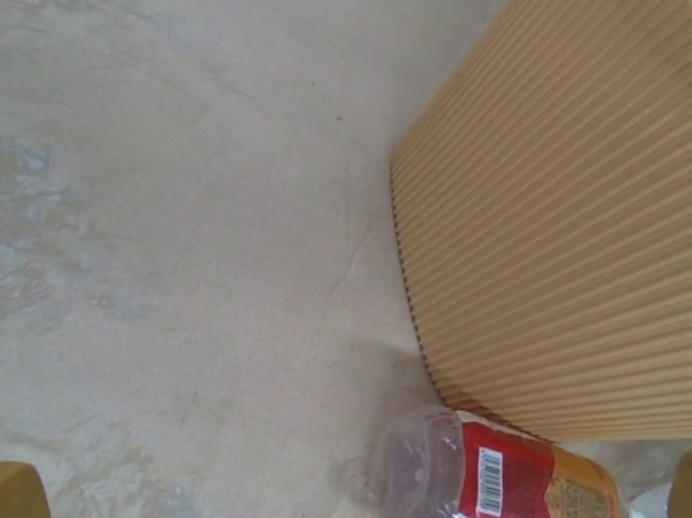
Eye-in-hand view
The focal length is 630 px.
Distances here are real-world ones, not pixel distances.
Query: Kindly provide the distance between the spot at (362, 485) and the spot at (140, 148).
Result: approximately 190 mm
Query: What distance is the spot at (48, 138) from the camera at?
Result: approximately 284 mm
Query: Is it the spot at (76, 334) or the spot at (217, 145) that's farther from the camera?
Result: the spot at (217, 145)
Query: What's the depth of the spot at (140, 148) in this frame?
Result: approximately 301 mm
Query: Now determine: the spot at (488, 196) or the spot at (119, 42), which is farther from the camera?
Result: the spot at (119, 42)
